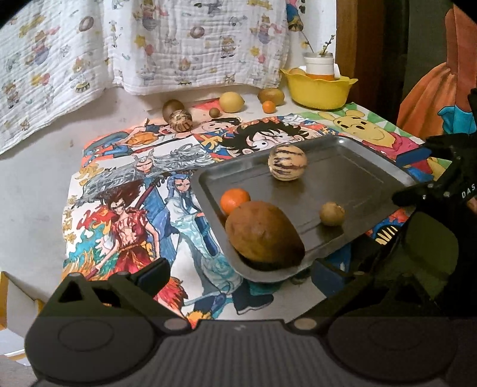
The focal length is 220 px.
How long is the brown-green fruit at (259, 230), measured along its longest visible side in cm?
Around 7.2 cm long.
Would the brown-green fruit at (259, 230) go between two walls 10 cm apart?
Yes.
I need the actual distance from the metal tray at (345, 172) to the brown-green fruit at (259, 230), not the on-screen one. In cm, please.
About 21.4 cm.
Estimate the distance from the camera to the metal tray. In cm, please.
About 31.3 cm.
